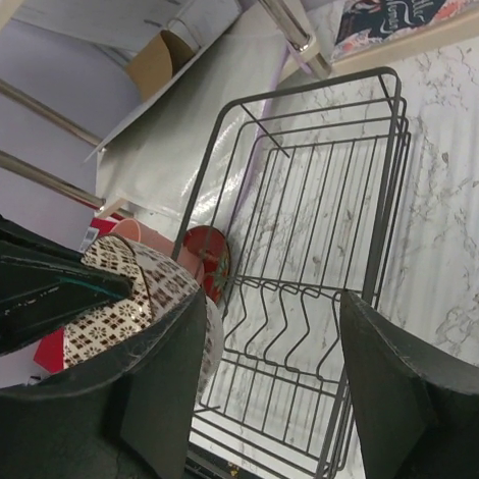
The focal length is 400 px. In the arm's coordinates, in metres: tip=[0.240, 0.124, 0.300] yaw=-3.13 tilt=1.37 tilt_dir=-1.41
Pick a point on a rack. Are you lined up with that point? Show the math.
Rack: at (310, 214)
Going straight down, the gripper lands at: (458, 380)
Offset right in the picture ≈ -0.143 m
Offset up in the picture ≈ 0.221 m
Picture right, in the arm's axes = (cos(yaw), sin(yaw)) = (cos(-3.13), sin(-3.13)) = (-1.000, -0.012)
Picture up, in the arm's axes = (-sin(yaw), cos(yaw)) = (0.012, -1.000)
Move = offset right × picture right + offset up × picture up = -0.143 × (-1.000, -0.012) + 0.221 × (0.012, -1.000) = (0.146, -0.219) m
Goal = tip + move = (0.240, 0.124) + (0.146, -0.219) = (0.386, -0.095) m
Distance to move = √(0.146² + (-0.219)²) = 0.263 m
Lined up (within 0.02 m)? 0.263 ≥ 0.02, so no
